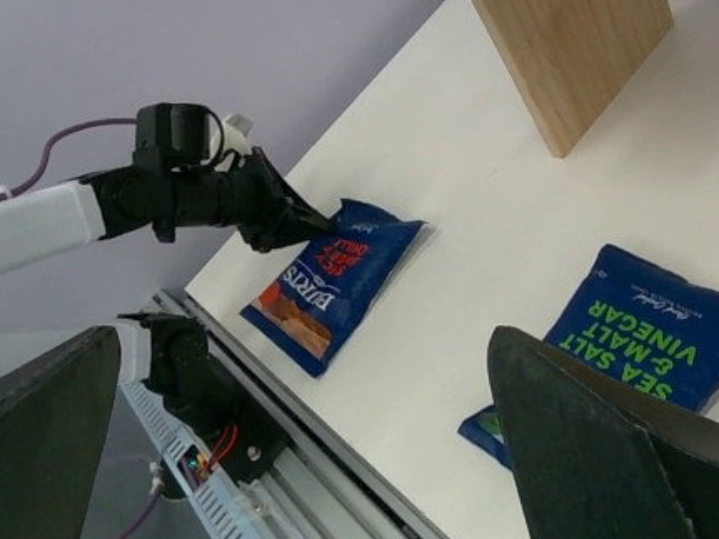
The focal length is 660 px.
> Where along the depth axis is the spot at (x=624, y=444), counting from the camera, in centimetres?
8.9 centimetres or so.
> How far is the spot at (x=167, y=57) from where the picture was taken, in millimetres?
Roughly 844 millimetres.
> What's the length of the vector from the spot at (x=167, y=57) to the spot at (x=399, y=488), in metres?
Best guess: 0.621 metres.
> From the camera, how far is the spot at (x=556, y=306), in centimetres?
Its depth is about 56.8 centimetres.
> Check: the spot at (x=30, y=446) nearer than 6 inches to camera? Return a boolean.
True
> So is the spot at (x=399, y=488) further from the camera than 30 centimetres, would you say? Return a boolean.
True
